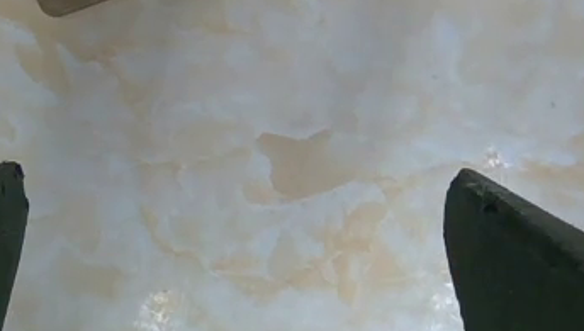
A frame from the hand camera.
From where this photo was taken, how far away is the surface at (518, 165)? 0.318 metres
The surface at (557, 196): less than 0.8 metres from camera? Yes
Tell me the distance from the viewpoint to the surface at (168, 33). 0.294 metres
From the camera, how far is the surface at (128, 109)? 0.298 metres
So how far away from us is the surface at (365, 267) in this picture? 0.319 metres
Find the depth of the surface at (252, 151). 0.306 metres
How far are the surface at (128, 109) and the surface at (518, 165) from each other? 0.165 metres
